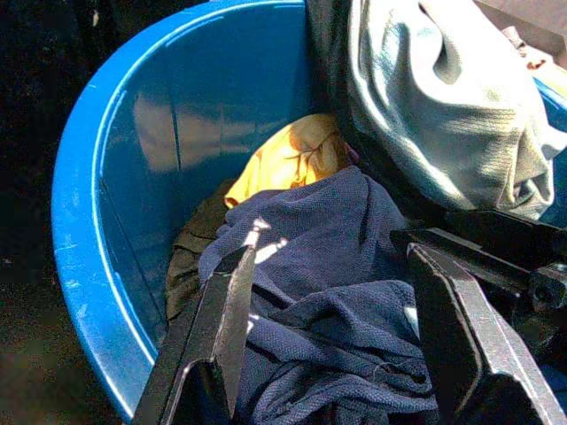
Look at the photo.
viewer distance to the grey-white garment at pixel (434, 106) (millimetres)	190
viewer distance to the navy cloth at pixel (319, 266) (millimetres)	213
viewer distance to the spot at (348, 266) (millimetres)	214
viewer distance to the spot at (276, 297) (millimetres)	197
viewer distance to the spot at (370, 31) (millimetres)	207
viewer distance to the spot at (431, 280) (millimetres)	91
